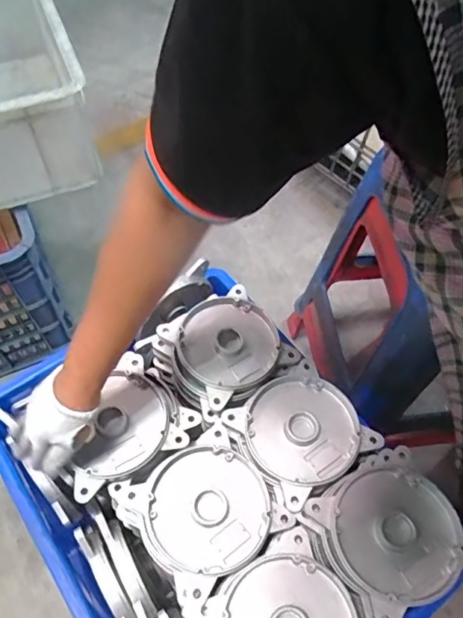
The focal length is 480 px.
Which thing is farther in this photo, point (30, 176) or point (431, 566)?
point (30, 176)

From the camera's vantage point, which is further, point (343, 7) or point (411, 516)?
point (411, 516)

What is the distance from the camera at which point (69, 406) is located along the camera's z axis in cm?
51.1

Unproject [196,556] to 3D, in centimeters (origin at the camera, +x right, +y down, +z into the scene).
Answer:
(-3.9, 27.3, 50.9)

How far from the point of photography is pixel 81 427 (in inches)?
19.77

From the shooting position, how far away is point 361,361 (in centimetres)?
105.7

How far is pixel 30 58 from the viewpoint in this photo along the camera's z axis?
1.12 metres

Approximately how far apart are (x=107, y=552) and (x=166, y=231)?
386 millimetres

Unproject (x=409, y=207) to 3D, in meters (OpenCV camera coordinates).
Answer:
(0.161, -0.091, 0.446)

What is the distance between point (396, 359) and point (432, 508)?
0.18 metres

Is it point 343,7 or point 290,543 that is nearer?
point 343,7

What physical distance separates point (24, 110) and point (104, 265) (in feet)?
1.38

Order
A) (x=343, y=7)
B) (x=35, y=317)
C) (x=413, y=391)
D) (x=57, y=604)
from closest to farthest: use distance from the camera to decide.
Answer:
(x=343, y=7) < (x=413, y=391) < (x=57, y=604) < (x=35, y=317)

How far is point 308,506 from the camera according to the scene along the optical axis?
535 millimetres

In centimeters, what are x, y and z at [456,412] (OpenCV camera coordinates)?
(28.8, 13.3, 61.2)

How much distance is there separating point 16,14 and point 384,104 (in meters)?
1.17

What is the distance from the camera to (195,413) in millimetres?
636

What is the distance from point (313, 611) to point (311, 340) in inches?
20.30

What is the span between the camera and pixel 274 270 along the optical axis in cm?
116.7

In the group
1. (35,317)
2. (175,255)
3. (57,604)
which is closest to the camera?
(175,255)

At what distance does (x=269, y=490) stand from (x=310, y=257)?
2.388ft

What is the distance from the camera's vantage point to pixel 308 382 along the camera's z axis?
63.2 centimetres

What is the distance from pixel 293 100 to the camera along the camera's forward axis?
0.24 metres
